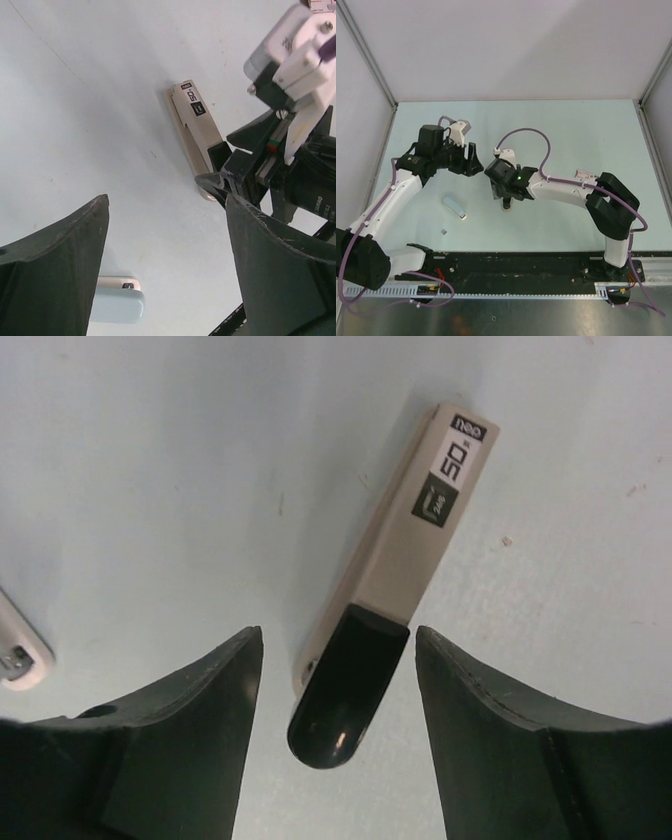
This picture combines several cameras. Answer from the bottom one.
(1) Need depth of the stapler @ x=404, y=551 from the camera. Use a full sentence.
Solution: The camera depth at the stapler @ x=404, y=551 is 14.9 centimeters.
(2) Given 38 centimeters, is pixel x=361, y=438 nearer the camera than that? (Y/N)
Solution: Y.
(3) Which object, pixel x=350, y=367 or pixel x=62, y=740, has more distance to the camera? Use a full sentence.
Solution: Measured from the camera, the farther of pixel x=350, y=367 and pixel x=62, y=740 is pixel x=350, y=367.
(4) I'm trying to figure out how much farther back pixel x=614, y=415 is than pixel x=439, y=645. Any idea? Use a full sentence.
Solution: The distance from the camera to pixel x=614, y=415 exceeds that to pixel x=439, y=645 by 4.8 centimeters.
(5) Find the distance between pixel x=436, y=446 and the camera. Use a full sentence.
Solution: Looking through the camera, pixel x=436, y=446 is about 14.9 centimeters away.
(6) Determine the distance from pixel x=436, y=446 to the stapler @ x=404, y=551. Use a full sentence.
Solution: The actual distance between pixel x=436, y=446 and the stapler @ x=404, y=551 is close to 4.0 centimeters.
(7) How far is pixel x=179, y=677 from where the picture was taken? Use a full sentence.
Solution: The range from the camera to pixel x=179, y=677 is 9.7 centimeters.
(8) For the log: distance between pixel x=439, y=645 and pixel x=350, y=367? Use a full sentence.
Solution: distance from pixel x=439, y=645 to pixel x=350, y=367 is roughly 12.7 centimeters
